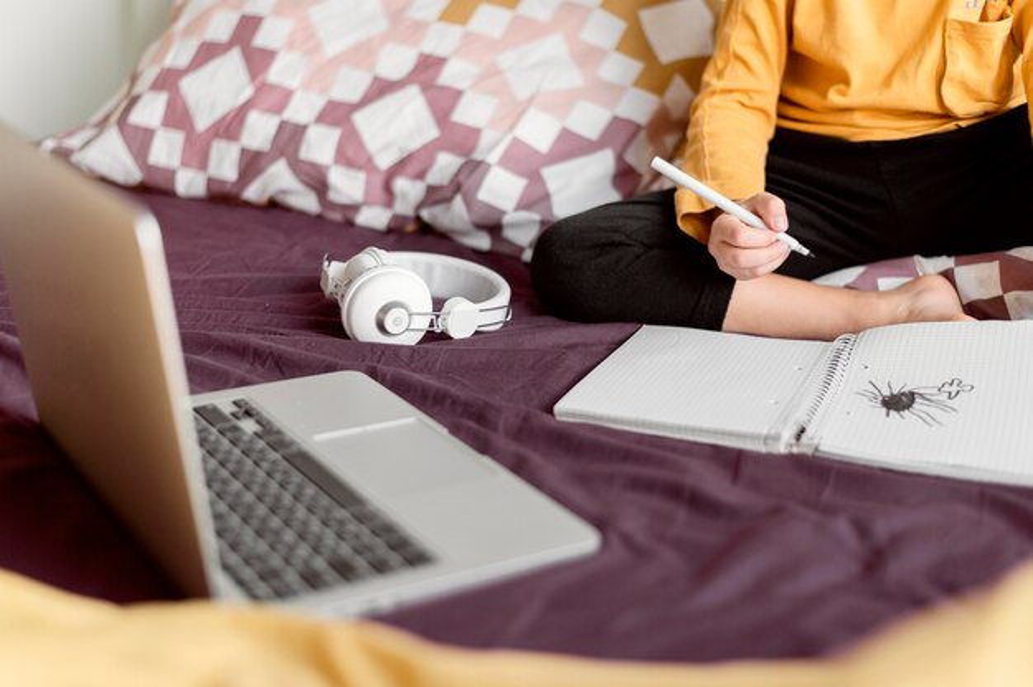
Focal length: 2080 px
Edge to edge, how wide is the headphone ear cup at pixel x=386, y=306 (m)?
roughly 0.08 meters
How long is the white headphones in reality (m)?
roughly 0.17 meters
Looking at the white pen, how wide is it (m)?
roughly 0.01 meters
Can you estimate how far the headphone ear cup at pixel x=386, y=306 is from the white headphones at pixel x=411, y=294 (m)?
roughly 0.03 meters
